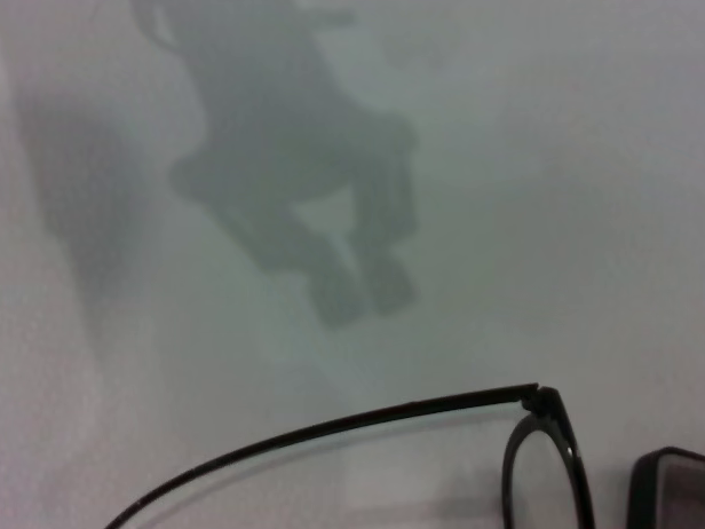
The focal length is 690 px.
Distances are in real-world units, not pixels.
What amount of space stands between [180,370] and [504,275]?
129mm

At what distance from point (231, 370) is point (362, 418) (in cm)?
4.8

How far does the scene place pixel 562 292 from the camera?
27.8 centimetres

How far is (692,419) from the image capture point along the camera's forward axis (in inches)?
10.55

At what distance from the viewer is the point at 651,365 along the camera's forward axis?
0.899 feet

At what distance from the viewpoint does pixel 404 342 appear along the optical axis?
0.255 metres

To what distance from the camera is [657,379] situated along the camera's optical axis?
10.71 inches

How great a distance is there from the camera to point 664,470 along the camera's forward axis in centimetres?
24.1

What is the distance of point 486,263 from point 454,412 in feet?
0.204

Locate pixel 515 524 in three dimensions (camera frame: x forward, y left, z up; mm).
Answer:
(238, -56, -89)

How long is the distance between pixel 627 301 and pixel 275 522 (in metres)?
0.164

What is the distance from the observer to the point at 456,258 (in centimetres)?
27.4

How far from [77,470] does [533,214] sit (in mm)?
196

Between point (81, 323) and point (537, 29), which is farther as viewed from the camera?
point (537, 29)

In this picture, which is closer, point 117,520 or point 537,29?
point 117,520

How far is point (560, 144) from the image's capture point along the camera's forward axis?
30.7 centimetres

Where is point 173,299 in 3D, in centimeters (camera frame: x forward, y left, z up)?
(24.3, 6.3, -1.2)

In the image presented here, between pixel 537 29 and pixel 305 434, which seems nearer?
pixel 305 434

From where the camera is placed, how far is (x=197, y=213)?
0.844 ft

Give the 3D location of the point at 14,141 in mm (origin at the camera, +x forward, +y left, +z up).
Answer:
(253, 122, 44)

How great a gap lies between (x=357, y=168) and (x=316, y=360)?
8.2 cm
